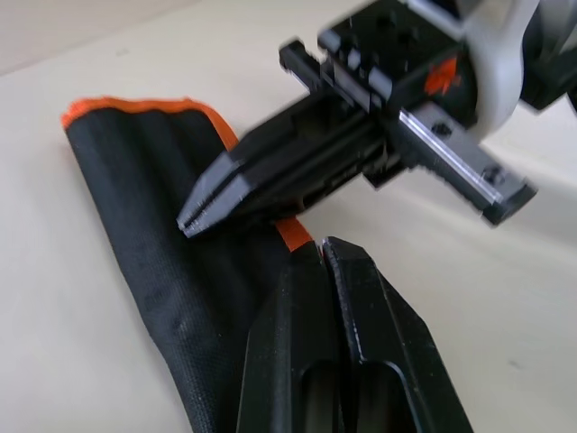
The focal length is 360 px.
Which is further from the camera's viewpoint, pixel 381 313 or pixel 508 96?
pixel 508 96

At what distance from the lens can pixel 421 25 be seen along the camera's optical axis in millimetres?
118

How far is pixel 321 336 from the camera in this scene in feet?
0.201

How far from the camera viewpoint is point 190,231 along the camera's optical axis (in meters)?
0.121

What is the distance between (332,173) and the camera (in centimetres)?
12.7

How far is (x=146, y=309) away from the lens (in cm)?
10.9

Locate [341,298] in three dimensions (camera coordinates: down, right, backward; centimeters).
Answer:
(1.6, 1.0, -6.8)

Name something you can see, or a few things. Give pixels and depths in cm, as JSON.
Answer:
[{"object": "fabric", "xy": [153, 198], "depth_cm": 12.6}]

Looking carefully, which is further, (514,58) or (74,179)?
(74,179)

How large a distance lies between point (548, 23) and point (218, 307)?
0.155m

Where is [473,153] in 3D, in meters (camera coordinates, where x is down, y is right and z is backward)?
(-0.020, 0.059, -0.112)

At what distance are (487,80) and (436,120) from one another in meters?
0.029

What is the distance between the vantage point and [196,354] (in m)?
0.095

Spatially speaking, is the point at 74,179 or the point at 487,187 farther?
the point at 74,179

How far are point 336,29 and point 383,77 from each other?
0.026 m

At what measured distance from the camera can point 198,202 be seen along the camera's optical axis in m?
0.124

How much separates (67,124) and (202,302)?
11.5 centimetres

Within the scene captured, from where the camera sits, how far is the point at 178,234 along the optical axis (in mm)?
120
